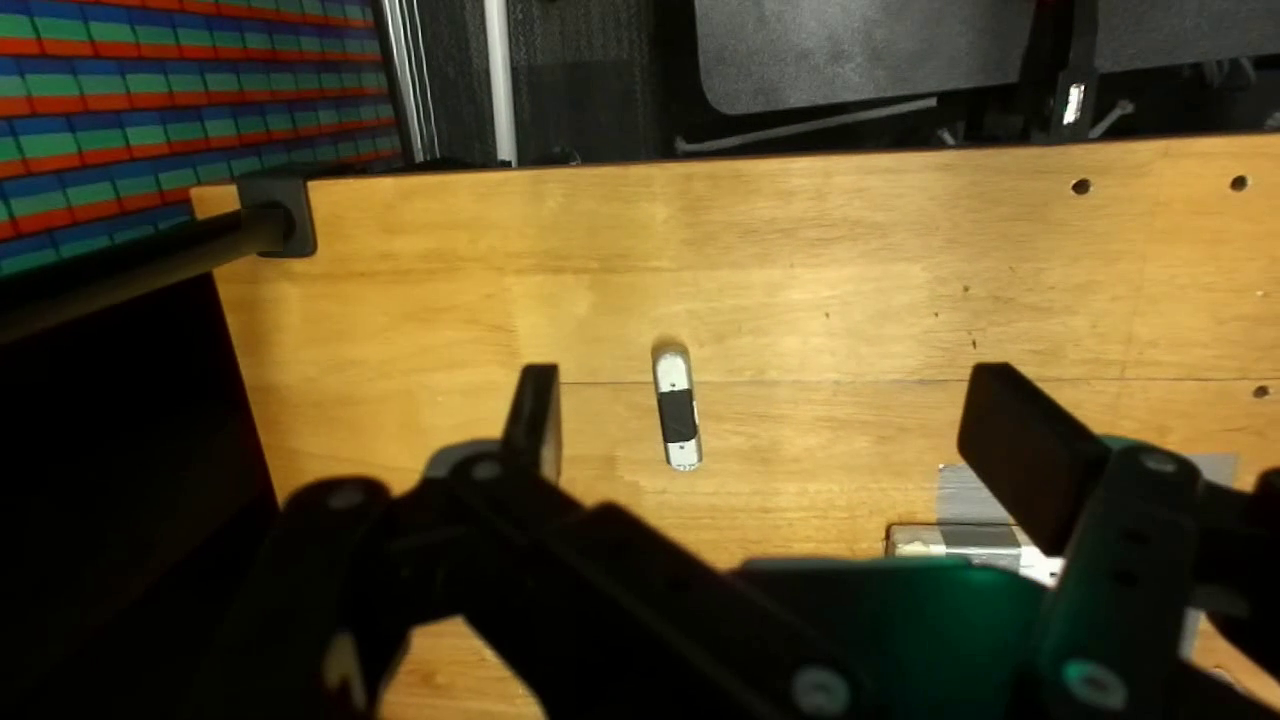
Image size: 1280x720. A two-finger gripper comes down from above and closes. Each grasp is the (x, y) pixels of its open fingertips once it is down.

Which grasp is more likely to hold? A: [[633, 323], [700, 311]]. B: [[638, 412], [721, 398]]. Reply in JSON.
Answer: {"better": "B", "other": "misses"}

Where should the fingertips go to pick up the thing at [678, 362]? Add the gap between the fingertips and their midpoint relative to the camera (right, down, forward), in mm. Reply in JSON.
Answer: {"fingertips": [[647, 407], [712, 402]], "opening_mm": 44, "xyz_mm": [25, 28, 498]}

